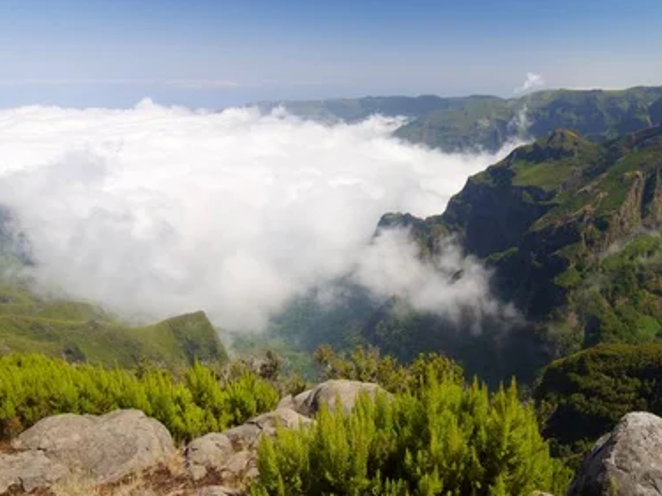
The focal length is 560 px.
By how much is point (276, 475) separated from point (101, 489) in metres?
6.06

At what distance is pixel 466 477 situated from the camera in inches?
377

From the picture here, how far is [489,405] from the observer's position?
1160 cm

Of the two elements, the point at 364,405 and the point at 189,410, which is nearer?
the point at 364,405

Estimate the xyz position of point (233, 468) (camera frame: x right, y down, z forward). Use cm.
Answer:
(-254, 596, 1506)

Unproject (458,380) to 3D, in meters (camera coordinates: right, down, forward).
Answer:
(3.66, 3.83, 15.39)

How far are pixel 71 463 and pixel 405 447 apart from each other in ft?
31.7

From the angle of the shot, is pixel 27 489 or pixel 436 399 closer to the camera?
pixel 436 399

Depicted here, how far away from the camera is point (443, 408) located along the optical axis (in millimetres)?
10774

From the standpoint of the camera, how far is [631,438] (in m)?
10.4

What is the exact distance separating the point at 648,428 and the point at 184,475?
37.3 ft

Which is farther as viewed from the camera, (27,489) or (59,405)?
(59,405)

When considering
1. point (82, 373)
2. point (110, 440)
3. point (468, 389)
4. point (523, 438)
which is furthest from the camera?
point (82, 373)

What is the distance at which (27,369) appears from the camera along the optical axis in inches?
806

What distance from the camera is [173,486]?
14.1 metres

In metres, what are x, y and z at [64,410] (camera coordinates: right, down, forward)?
(-8.44, 5.32, 18.96)

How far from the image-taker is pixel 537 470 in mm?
9758

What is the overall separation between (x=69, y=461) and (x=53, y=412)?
393 centimetres

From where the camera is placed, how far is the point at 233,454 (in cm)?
1610

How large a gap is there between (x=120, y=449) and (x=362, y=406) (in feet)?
25.2

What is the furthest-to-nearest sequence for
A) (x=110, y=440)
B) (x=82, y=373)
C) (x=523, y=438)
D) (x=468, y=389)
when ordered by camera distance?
(x=82, y=373) > (x=110, y=440) > (x=468, y=389) > (x=523, y=438)

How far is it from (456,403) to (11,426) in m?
13.7

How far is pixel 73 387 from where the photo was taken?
62.8 ft
